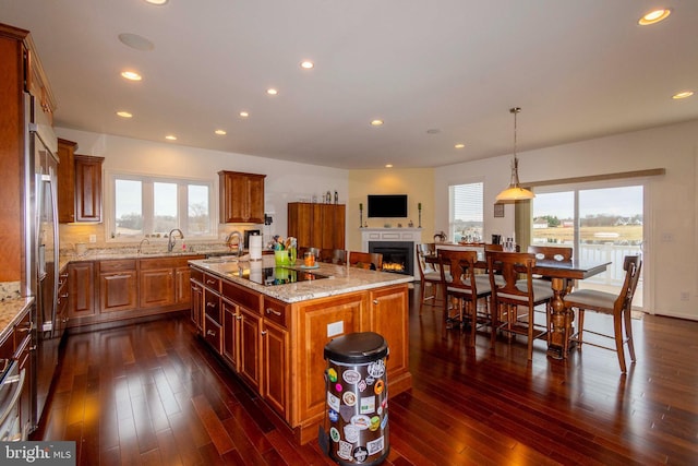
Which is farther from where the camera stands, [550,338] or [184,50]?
[550,338]

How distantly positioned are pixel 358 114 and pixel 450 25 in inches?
74.2

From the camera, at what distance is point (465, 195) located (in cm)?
723

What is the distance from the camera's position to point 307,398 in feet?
6.75

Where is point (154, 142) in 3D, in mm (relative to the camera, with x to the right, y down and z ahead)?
(-3215, -1495, 5328)

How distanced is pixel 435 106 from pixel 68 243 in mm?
5407

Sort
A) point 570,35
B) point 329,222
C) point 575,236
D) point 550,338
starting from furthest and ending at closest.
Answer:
point 329,222
point 575,236
point 550,338
point 570,35

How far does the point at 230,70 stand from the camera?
2.91 m

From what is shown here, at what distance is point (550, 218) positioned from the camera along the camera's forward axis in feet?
19.4

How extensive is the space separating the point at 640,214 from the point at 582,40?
386cm

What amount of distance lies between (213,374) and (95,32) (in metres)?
2.85

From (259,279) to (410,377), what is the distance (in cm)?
147

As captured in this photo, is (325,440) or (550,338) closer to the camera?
(325,440)

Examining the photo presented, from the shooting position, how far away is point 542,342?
12.1 ft

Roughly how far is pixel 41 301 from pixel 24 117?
3.94ft

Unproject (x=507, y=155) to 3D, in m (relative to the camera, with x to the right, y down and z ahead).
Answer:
(3.14, -1.53, 6.39)

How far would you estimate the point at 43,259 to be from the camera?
7.27ft

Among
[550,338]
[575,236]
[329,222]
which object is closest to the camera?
[550,338]

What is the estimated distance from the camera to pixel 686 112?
159 inches

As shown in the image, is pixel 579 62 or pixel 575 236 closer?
pixel 579 62

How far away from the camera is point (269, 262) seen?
12.1ft

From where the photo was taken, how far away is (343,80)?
3100 millimetres

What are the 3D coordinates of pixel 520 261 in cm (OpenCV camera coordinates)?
(165, 27, 311)
